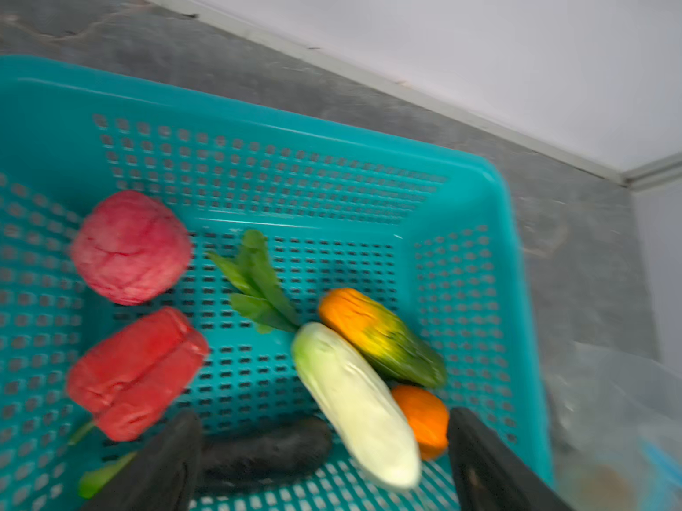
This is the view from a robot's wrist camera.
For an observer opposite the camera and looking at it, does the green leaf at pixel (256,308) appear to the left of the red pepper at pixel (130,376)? yes
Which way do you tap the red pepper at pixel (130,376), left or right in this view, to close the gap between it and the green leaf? right
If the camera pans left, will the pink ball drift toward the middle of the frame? yes
